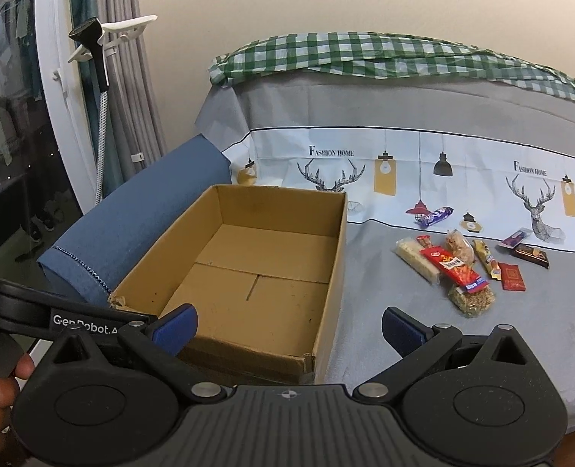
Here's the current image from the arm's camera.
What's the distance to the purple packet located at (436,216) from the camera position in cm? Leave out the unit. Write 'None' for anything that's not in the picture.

61.5

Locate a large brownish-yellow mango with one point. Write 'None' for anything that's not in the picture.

None

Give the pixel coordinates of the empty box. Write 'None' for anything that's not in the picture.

(254,274)

